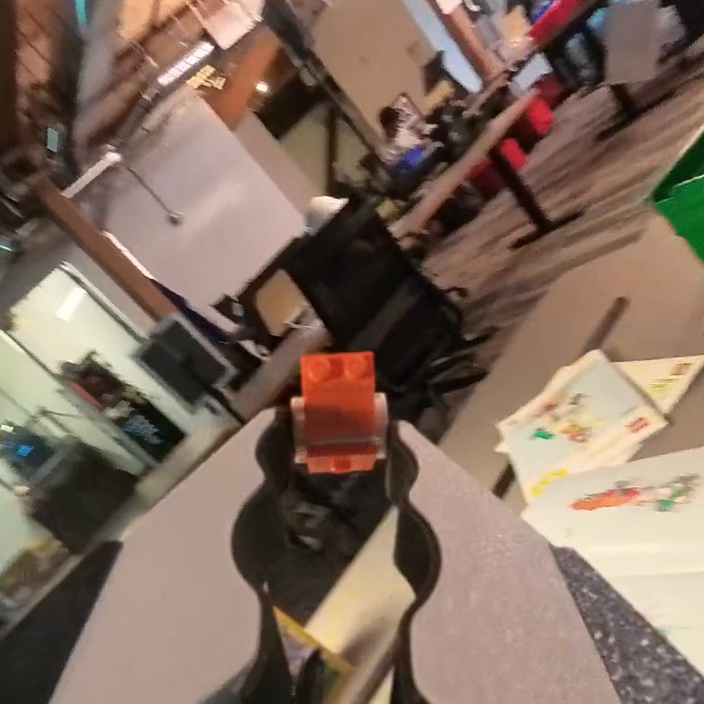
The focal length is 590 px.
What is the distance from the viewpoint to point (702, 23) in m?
4.53

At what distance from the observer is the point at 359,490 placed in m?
2.71

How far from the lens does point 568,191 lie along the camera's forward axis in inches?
166.58

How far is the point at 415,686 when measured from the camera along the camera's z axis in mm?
65

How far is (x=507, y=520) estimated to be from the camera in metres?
0.10

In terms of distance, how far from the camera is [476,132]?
3748 mm

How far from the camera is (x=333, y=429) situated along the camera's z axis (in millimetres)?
133

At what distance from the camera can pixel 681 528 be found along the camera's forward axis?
36.3 cm

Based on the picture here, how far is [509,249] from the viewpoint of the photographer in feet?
13.80
